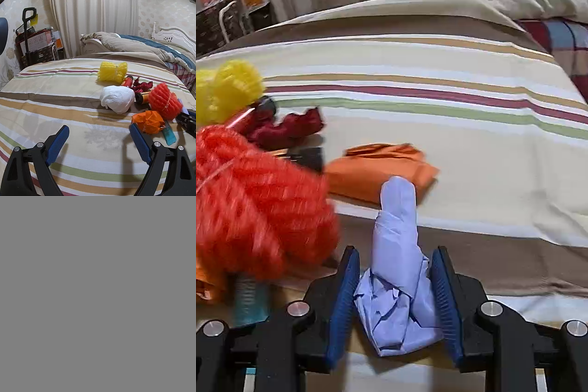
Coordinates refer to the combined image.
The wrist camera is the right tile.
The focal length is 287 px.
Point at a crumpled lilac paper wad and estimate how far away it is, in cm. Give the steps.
Position in the image: (399, 257)
Opposite edges: (365, 271), (429, 260)
Size in the image = √((429 − 365)² + (271 − 260)²) = 65 px
Real size ≈ 2.6 cm
Distance = focal length × real size / size in the image = 287 × 2.6 / 65 = 11.5 cm
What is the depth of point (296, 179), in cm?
10.7
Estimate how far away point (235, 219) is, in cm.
9.2
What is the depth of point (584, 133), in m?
0.18
